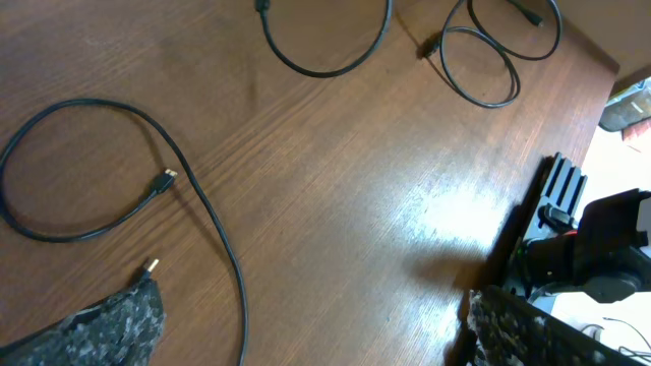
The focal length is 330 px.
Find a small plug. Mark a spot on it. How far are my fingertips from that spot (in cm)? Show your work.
Where the fingertips would meet: pixel (322, 300), depth ≈ 9.5 cm
Small plug: pixel (164, 181), depth ≈ 33.8 cm
Forward = object depth − fingertip depth = 33.8 − 9.5 = 24.3 cm
Right of the fingertips ≈ -16.5 cm
Down from the fingertips ≈ -3.6 cm
Distance = √(forward² + right² + down²) = √(24.3² + (-16.5)² + (-3.6)²) = 29.6 cm
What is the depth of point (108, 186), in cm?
32.4
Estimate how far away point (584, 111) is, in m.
0.590
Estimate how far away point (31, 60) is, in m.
0.343
